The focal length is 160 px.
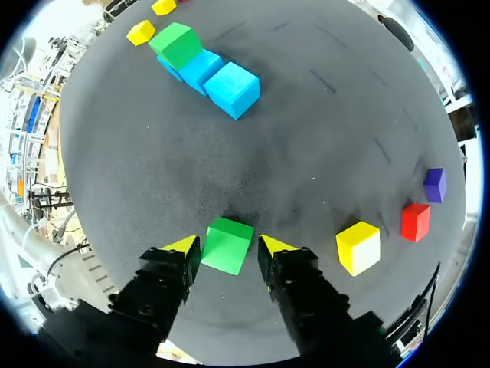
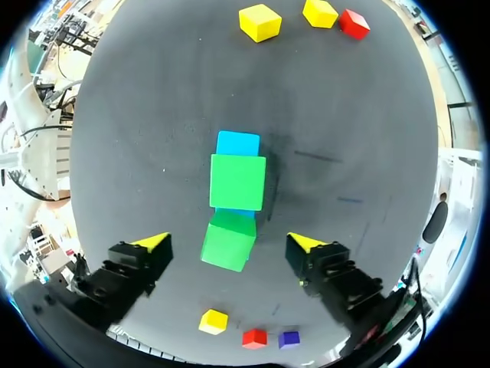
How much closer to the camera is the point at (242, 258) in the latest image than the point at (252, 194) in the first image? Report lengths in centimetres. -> 3.2
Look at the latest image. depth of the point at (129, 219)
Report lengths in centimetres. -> 16.8
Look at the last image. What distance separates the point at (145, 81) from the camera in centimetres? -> 14.0
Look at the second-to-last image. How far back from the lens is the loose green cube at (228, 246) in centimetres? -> 9.9
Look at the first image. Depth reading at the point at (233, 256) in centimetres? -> 9.9
